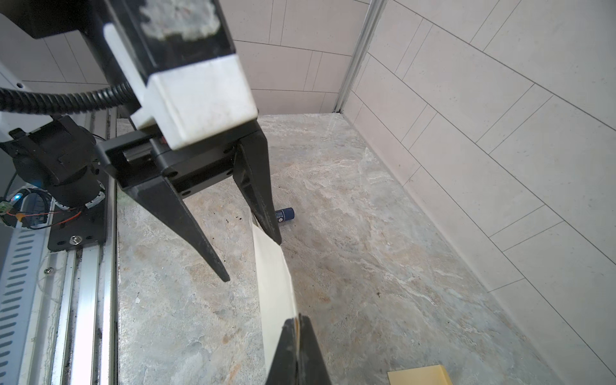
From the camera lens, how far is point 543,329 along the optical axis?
0.46 meters

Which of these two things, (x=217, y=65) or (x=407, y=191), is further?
(x=407, y=191)

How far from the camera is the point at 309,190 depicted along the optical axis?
0.57 meters

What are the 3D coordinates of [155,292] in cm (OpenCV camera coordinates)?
(-22.9, 12.8, 35.1)

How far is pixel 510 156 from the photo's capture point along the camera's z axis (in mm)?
464

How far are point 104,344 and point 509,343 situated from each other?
2.420ft

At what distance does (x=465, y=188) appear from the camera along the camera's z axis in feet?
1.80

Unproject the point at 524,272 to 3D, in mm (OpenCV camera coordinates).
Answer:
(499, 132, 472)

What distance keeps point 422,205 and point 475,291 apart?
0.802ft

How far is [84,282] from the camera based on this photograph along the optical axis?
0.33 meters

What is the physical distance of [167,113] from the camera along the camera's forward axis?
67 mm

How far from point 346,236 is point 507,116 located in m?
0.41

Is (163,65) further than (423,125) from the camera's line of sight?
No

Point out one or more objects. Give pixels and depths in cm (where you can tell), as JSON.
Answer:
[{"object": "small blue cylinder", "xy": [284, 215], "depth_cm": 47.3}, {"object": "letter", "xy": [275, 283]}]

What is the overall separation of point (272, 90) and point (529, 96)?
64.9cm

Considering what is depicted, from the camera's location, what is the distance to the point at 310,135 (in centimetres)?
70.9

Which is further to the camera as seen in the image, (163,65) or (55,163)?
(55,163)

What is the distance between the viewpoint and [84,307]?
0.32 m
